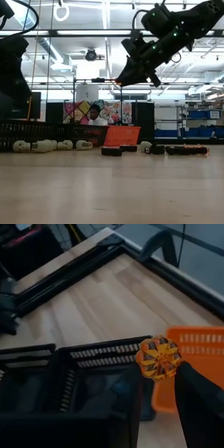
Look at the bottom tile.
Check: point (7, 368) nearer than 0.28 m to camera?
No
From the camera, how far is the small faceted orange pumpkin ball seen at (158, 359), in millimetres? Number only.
101
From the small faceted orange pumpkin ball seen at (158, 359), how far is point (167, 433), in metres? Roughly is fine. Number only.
0.19
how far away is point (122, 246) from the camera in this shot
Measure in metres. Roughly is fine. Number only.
0.53
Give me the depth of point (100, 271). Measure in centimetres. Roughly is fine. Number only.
52
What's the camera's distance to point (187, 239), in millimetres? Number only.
1954
